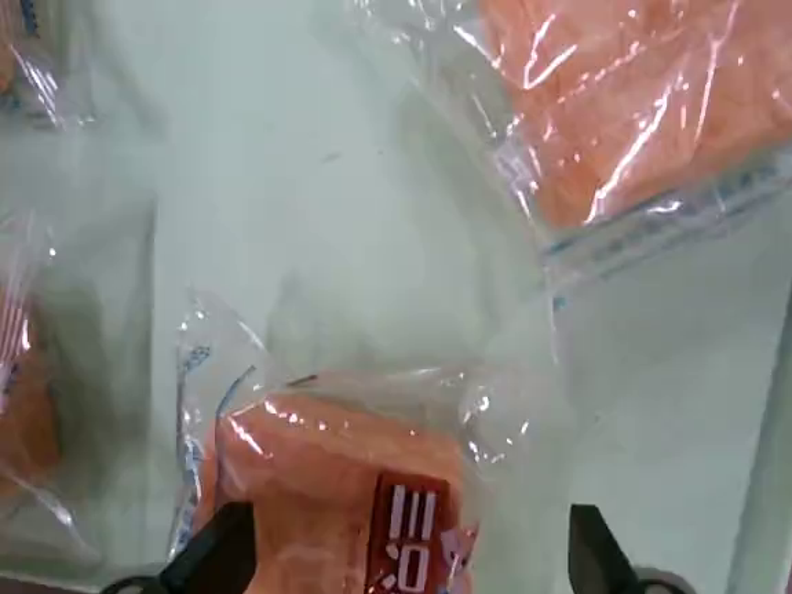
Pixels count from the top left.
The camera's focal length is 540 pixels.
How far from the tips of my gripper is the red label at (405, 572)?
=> 2.1 cm
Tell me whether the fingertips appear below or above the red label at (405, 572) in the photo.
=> above
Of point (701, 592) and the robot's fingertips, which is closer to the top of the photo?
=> the robot's fingertips
